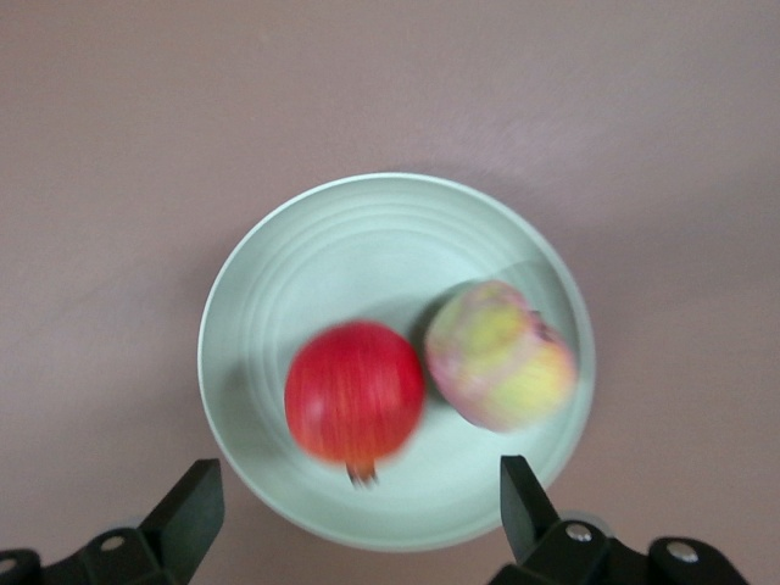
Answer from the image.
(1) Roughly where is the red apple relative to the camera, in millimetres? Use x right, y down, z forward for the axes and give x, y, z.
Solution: (-18, 48, 225)
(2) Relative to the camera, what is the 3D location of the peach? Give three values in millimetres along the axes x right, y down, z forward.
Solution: (49, 28, 215)
